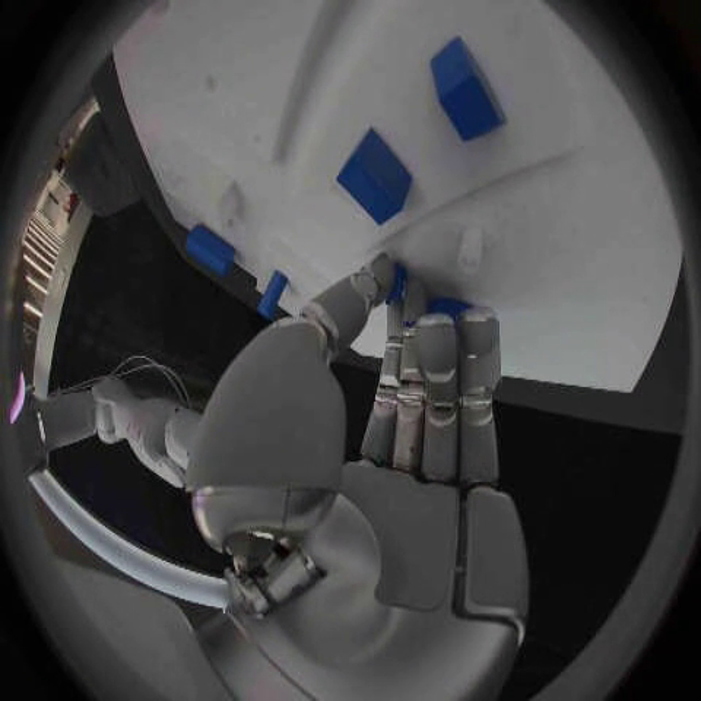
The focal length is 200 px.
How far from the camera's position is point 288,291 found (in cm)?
22.2

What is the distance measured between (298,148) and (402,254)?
0.233ft

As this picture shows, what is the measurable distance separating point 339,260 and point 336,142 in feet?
0.264

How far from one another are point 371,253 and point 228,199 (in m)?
0.112

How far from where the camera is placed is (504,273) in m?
0.078

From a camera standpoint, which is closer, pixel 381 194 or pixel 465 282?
pixel 381 194

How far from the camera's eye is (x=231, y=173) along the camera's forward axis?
0.099 m

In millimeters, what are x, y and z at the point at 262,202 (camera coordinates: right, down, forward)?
(-65, -84, 118)

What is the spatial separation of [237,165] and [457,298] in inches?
6.12

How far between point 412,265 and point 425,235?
23mm

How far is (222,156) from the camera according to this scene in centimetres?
8.8

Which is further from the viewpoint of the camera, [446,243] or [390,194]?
[446,243]

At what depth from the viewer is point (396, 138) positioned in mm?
50

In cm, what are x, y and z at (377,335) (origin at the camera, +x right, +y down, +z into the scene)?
(2.8, -1.5, 23.4)

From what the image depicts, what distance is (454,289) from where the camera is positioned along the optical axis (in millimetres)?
108

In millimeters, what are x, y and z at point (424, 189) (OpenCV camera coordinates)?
(27, -49, 63)

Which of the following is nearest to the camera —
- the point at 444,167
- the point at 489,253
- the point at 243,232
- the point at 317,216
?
the point at 444,167

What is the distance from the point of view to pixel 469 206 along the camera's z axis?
0.063 metres

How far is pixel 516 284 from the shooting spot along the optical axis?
7.8cm

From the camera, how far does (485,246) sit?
74 mm

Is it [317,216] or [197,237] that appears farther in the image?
[197,237]

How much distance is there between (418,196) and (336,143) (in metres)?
0.036

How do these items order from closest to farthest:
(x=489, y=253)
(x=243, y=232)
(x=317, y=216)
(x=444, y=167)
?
(x=444, y=167), (x=489, y=253), (x=317, y=216), (x=243, y=232)
